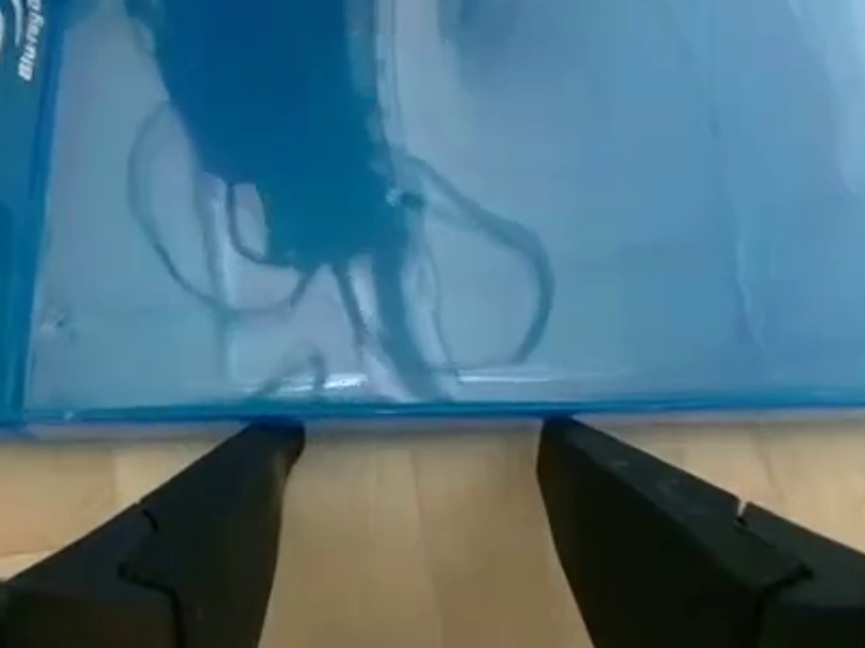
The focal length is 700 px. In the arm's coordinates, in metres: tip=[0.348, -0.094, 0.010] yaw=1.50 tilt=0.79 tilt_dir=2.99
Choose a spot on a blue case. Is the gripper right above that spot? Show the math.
Blue case: pixel (493, 175)
Going straight down, the gripper lands at: (398, 462)
Error right in the image ≈ 0.018 m
Error up in the image ≈ 0.053 m
Image right, in the arm's axes = (cos(yaw), sin(yaw)) = (cos(1.50), sin(1.50)) = (0.071, 0.997)
Image up, in the arm's axes = (-sin(yaw), cos(yaw)) = (-0.997, 0.071)
Move = error right × image right + error up × image up = 0.018 × (0.071, 0.997) + 0.053 × (-0.997, 0.071) = (-0.052, 0.022) m
Target = tip + move = (0.348, -0.094) + (-0.052, 0.022) = (0.296, -0.072) m
Length of the move = √((-0.052)² + 0.022²) = 0.056 m
Lined up (within 0.02 m)? 0.056 ≥ 0.02, so no
